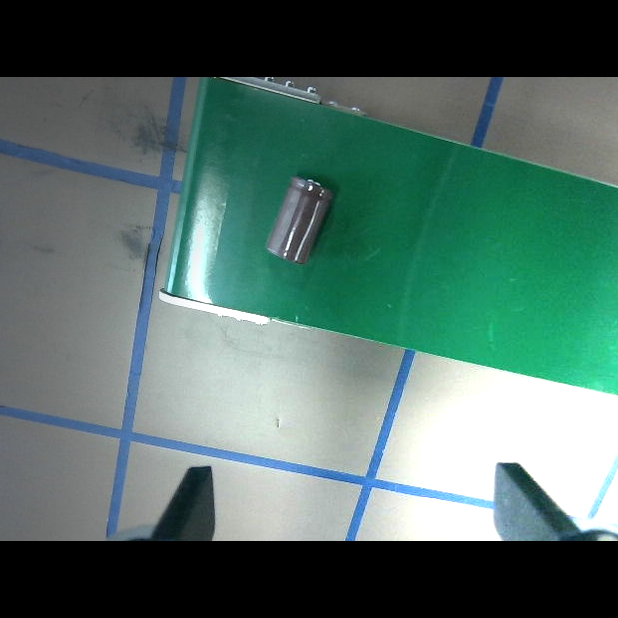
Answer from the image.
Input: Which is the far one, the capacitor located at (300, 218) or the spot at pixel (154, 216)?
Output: spot at pixel (154, 216)
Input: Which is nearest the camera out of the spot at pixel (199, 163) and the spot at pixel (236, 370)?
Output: spot at pixel (199, 163)
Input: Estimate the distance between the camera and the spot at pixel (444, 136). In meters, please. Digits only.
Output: 0.374
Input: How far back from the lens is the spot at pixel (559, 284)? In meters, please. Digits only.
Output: 0.337
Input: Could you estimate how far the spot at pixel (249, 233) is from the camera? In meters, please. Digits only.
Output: 0.324
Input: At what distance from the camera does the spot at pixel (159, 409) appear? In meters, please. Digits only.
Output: 0.435
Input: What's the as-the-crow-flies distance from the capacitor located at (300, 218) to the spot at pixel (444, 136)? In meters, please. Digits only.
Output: 0.161
